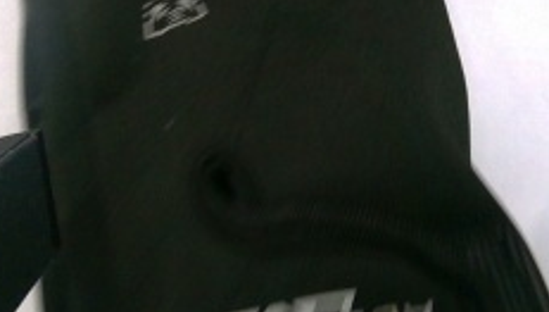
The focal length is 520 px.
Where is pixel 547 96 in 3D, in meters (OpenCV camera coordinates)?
(0.077, -0.017, 0.145)

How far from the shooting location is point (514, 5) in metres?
0.154

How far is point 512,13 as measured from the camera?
0.153 m

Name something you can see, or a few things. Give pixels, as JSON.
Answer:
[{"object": "black glove", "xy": [274, 189]}]

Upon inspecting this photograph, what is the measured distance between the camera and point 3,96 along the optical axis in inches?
5.41

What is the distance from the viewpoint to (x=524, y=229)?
0.132 meters

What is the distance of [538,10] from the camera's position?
0.507 ft

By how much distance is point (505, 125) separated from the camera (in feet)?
0.463

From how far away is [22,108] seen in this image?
136mm

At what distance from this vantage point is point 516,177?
13.6 cm

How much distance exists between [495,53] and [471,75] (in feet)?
0.035

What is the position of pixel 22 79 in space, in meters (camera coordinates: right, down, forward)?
(-0.067, -0.020, 0.138)
